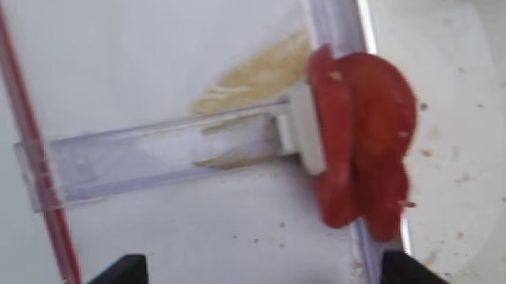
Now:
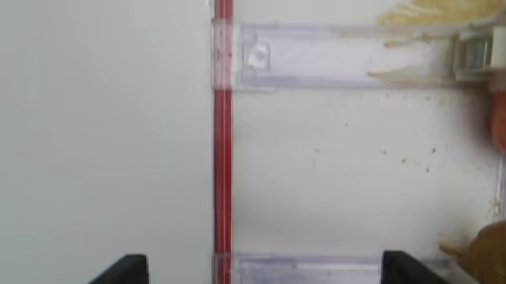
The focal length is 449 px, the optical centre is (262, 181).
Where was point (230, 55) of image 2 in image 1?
[48, 174]
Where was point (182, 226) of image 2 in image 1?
out of view
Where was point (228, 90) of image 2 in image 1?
[57, 208]
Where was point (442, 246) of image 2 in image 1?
out of view
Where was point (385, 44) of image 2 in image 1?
[203, 131]
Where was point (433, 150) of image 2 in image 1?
[282, 224]
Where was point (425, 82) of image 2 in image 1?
[253, 161]
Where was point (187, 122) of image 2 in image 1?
[21, 250]
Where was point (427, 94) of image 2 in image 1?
[259, 171]
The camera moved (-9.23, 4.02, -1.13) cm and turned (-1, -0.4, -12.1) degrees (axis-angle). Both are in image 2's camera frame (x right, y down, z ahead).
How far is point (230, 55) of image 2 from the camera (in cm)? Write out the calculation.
Same point in image 1: (48, 174)
Lens distortion: small
Without the rotation = (48, 174) rotated by (1, 0.4, 12.1) degrees = (59, 122)
Disparity in x = 59 - 230 = -171 px
Pixels from centre = 59 - 262 = -203 px
Depth = (focal length · move right - pixels from centre · move ahead) / disparity = (449 · (-9.23) - (-203) · (-1.13)) / (-171) = (-4144.27 - 229.39) / (-171) = -4373.66 / (-171) = 25.6 cm
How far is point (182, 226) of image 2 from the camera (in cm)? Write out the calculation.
Same point in image 1: out of view, so can't triangulate
Depth by eye ≈ 27.5 cm
